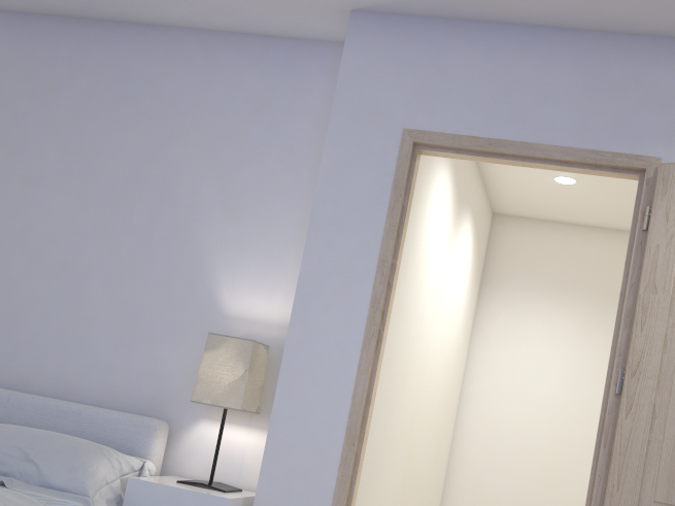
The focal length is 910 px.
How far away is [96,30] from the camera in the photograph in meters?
4.26

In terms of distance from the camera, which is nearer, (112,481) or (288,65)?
(112,481)

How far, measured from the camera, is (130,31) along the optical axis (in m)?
4.21

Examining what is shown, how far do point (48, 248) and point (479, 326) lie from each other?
297 centimetres

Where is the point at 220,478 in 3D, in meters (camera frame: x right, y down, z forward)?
(-0.48, 0.91, 3.65)

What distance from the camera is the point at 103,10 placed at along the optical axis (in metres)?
4.16

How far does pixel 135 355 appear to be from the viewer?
3.86 m

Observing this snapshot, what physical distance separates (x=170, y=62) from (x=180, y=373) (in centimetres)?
137

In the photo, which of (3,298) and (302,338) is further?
(3,298)

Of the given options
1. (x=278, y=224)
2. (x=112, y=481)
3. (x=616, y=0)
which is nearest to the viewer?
(x=616, y=0)

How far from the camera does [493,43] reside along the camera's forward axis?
3.45m

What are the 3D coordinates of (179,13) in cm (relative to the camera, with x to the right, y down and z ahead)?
(-66, -100, 402)

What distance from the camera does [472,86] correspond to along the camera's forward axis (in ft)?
11.3

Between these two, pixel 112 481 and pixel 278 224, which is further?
pixel 278 224

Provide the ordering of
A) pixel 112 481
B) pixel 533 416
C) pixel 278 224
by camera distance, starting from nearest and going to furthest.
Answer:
pixel 112 481, pixel 278 224, pixel 533 416

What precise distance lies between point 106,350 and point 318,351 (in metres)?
1.06

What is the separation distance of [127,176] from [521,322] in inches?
116

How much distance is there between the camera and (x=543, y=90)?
336 cm

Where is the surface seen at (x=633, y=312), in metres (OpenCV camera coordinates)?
(1.02, 0.20, 3.10)

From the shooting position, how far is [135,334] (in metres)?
3.89

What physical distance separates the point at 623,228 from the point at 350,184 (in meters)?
3.00

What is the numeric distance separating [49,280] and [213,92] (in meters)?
1.08

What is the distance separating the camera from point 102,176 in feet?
13.4
